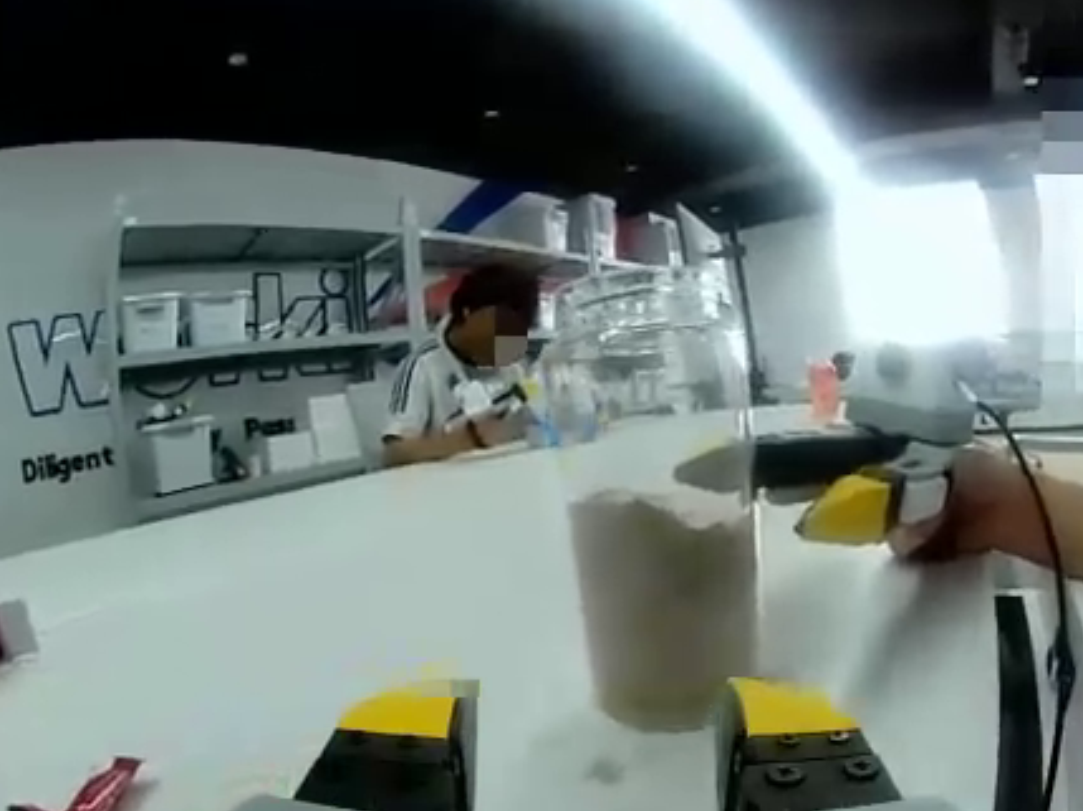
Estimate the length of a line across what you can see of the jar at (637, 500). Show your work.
Actual size: about 6.6 cm
Opposite edges: (569, 506), (750, 491)
Size in pixels = sqrt((750 - 569)^2 + (506 - 491)^2) = 182 px
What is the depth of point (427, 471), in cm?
110.6
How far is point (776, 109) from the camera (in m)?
3.143
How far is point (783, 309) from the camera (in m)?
5.177
